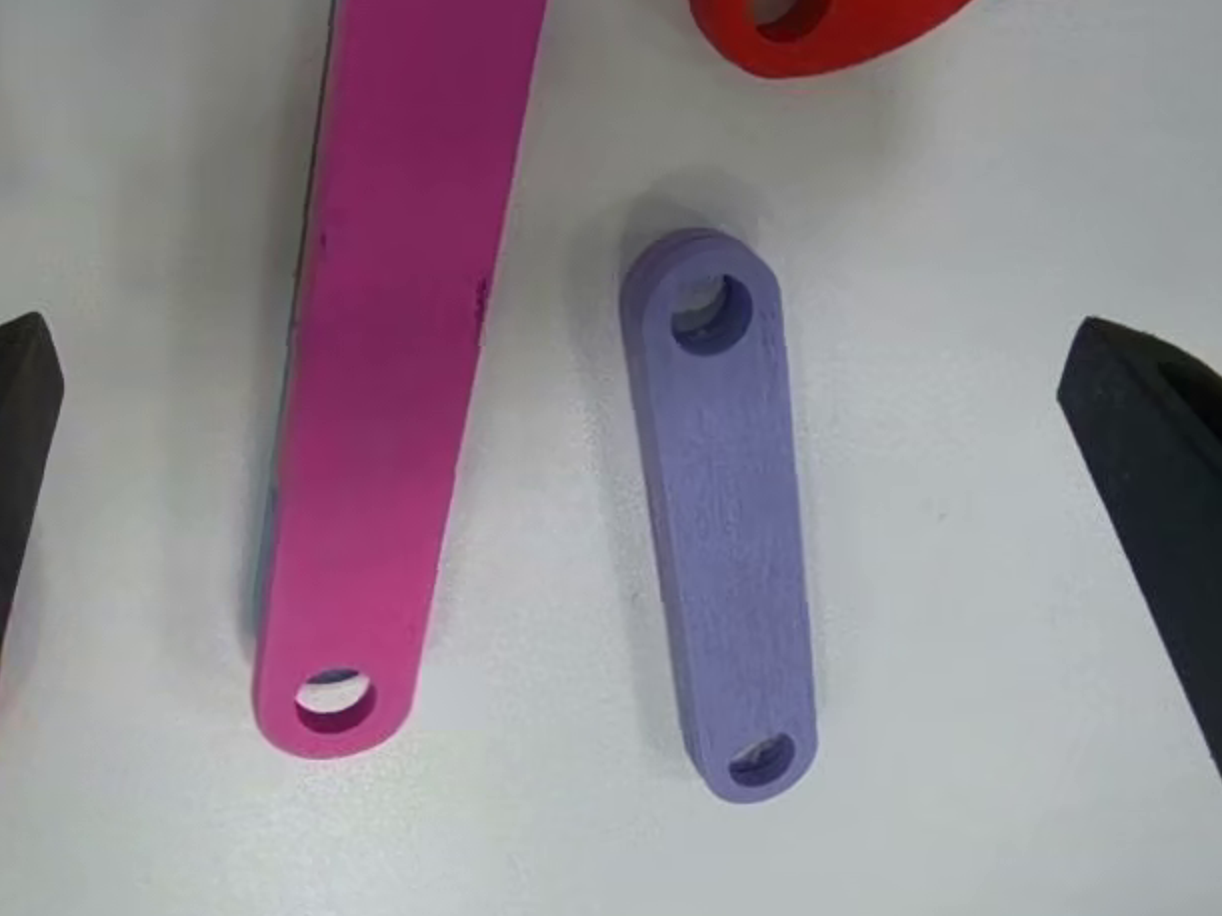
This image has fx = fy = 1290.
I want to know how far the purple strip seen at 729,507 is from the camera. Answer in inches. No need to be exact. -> 6 in
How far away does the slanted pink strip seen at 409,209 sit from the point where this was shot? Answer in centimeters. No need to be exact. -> 13 cm
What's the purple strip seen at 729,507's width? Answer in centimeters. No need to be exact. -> 2 cm
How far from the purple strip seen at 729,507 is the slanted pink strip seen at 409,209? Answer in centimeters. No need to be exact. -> 6 cm
